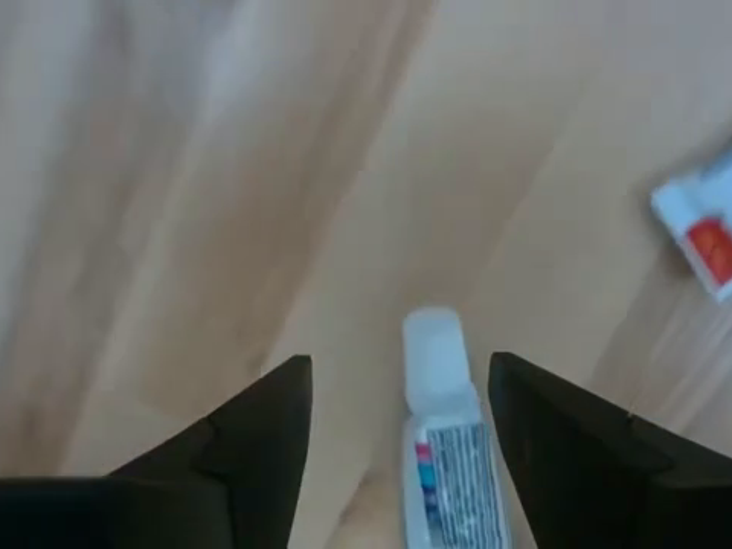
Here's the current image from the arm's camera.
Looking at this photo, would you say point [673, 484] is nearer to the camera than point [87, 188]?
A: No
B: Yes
B
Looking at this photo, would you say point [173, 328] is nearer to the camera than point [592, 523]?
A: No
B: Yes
A
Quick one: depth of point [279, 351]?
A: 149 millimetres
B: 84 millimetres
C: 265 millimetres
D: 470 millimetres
A
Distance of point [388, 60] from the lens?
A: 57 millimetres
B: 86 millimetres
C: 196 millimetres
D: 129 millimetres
D
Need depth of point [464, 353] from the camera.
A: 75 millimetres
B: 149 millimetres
B
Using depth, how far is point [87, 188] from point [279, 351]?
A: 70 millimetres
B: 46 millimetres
A
